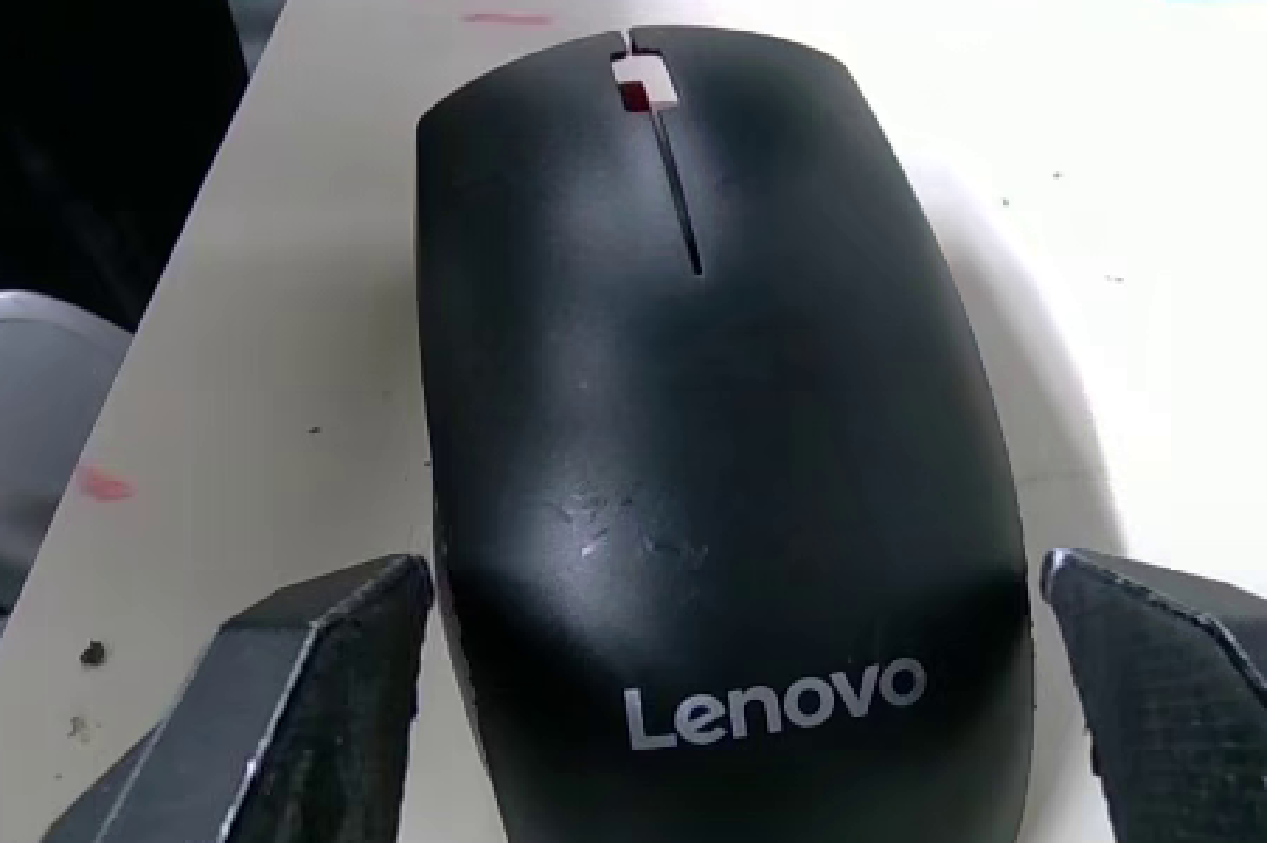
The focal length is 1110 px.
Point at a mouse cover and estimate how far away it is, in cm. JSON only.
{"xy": [720, 487], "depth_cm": 10.2}
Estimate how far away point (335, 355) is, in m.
0.162
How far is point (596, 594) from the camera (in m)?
0.101
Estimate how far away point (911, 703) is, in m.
0.098
